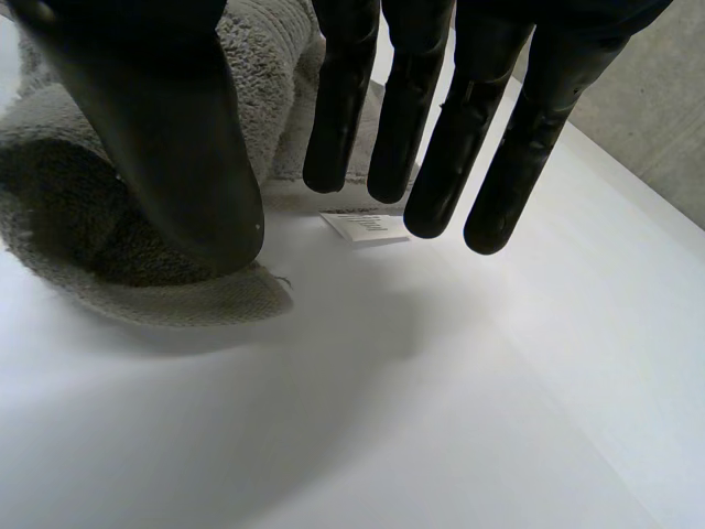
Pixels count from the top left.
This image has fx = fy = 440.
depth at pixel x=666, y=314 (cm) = 31.8
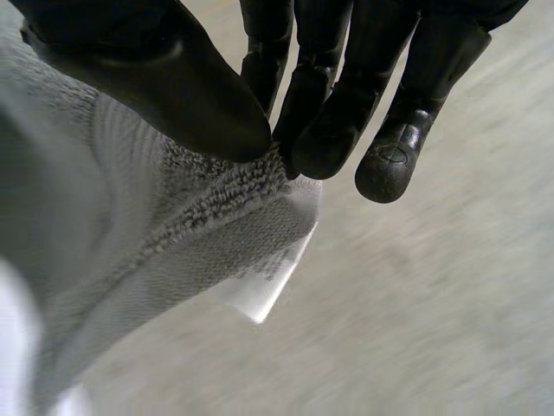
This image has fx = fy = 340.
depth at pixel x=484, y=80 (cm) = 65.3
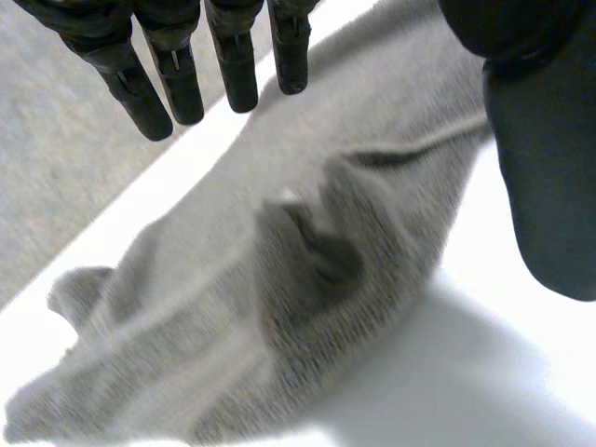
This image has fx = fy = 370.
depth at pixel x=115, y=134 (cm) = 65.9
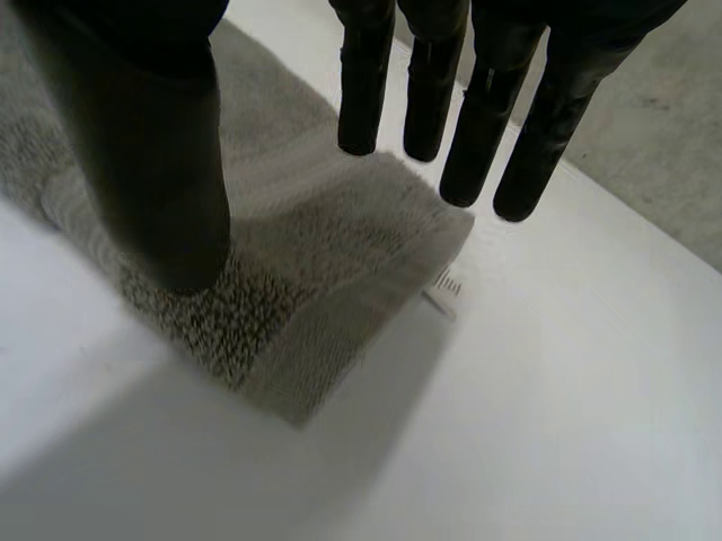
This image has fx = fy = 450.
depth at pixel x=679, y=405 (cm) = 26.4
